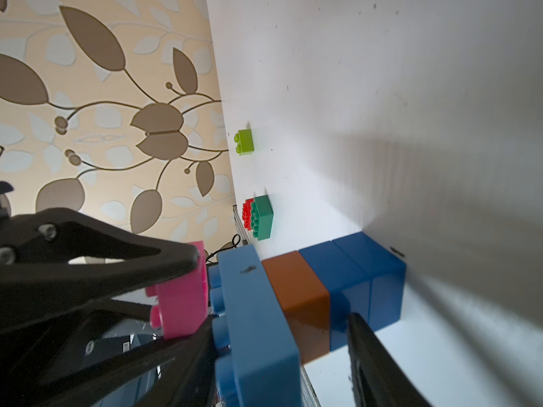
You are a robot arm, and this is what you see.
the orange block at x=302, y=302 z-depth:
0.079 m
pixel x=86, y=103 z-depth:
0.665 m
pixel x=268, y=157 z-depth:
0.258 m
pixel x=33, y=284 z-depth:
0.085 m
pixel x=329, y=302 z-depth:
0.082 m
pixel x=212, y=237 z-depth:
0.926 m
